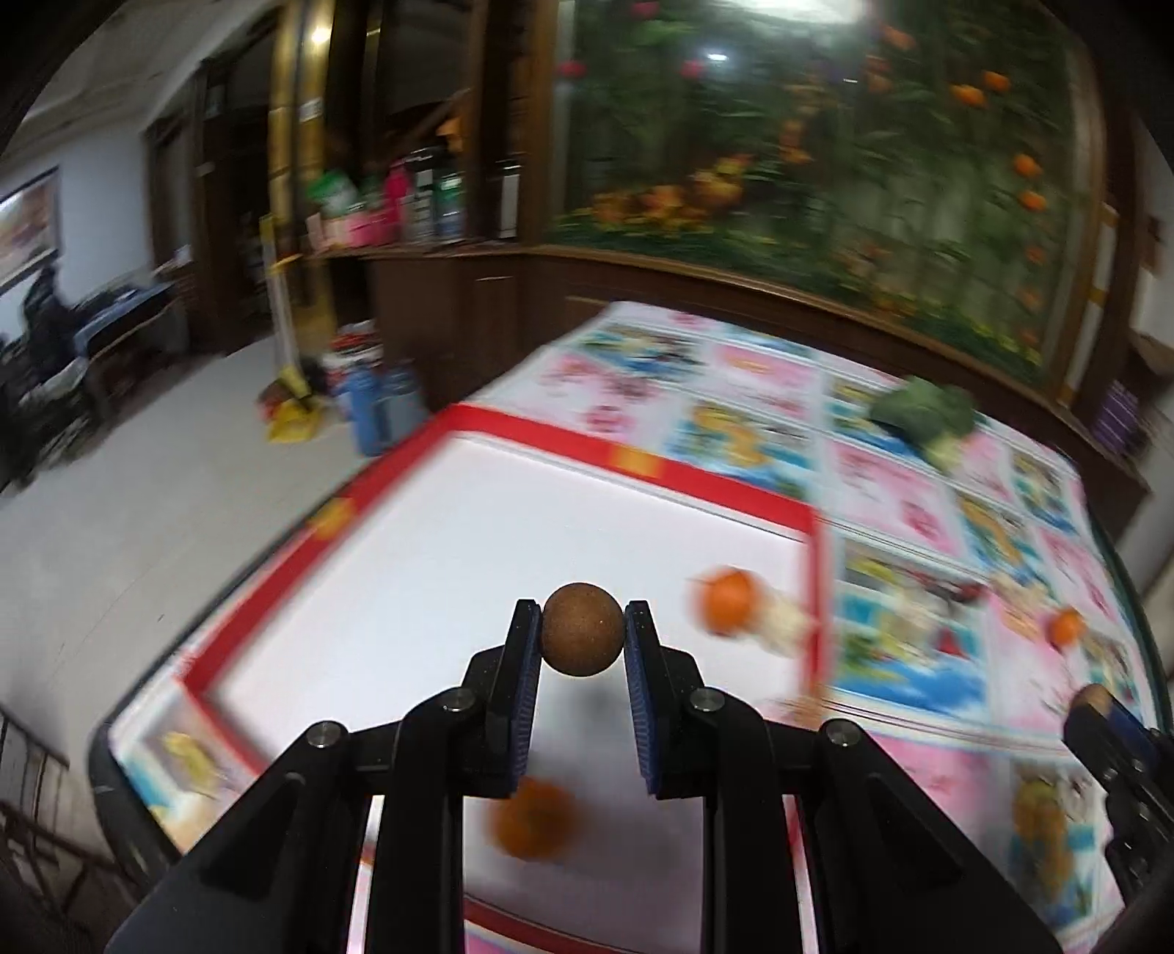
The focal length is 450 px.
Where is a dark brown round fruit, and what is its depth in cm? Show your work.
Position in the image: (580, 614)
Edges: (582, 583), (582, 676)
Size in pixels = 676 − 583 = 93 px
Physical size ≈ 2.5 cm
Depth = focal length × physical size ÷ size in pixels = 450 × 2.5 ÷ 93 = 12.1 cm
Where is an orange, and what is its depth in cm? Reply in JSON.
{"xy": [731, 594], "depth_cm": 20.2}
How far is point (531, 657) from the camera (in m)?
0.098
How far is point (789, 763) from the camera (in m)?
0.065
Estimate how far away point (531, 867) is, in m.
0.126
